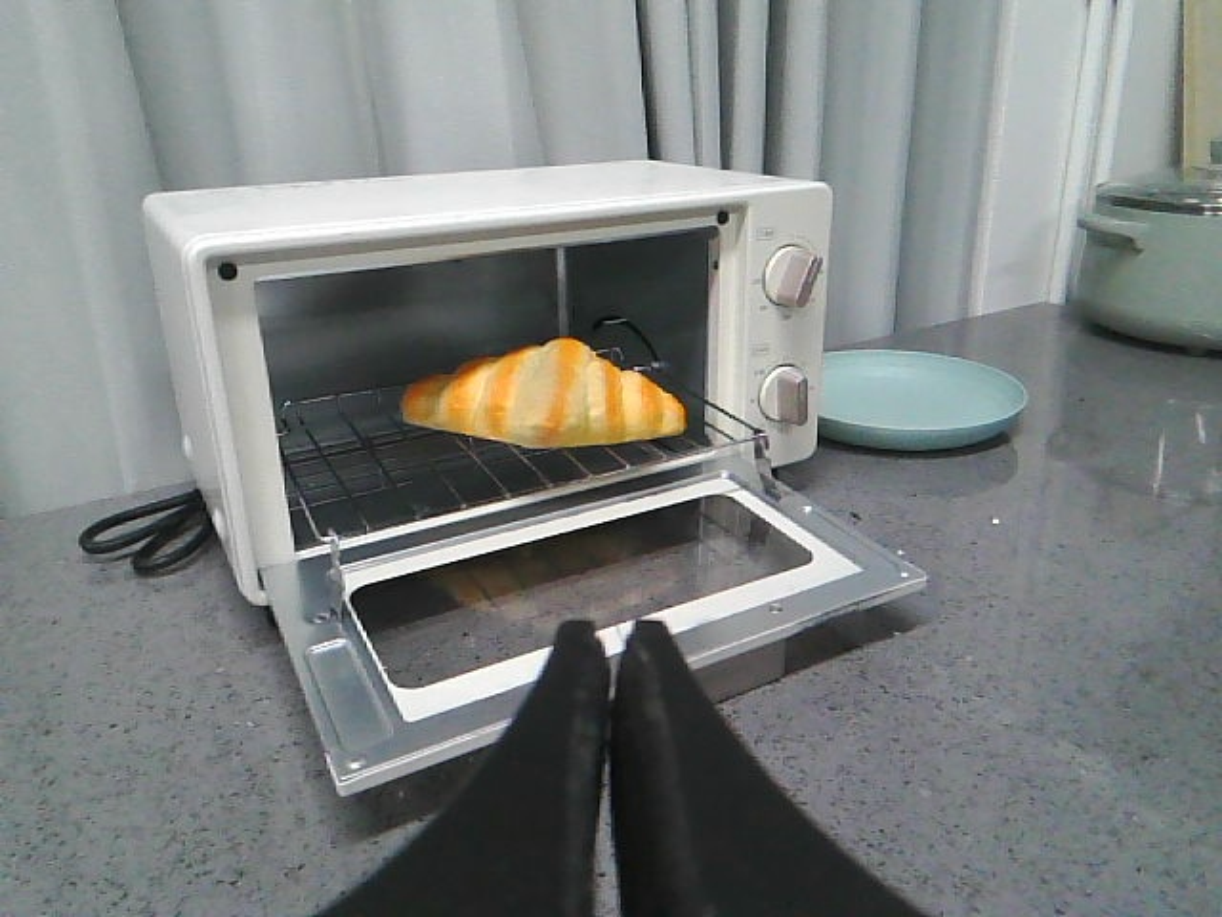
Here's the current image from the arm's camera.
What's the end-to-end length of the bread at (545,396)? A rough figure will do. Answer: Judging from the image, the bread at (545,396) is about 15 cm long.
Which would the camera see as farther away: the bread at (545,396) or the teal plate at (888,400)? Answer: Out of the bread at (545,396) and the teal plate at (888,400), the one further from the camera is the teal plate.
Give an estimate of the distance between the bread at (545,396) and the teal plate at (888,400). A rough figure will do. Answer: A string stretched from the bread at (545,396) to the teal plate at (888,400) would measure 40 cm.
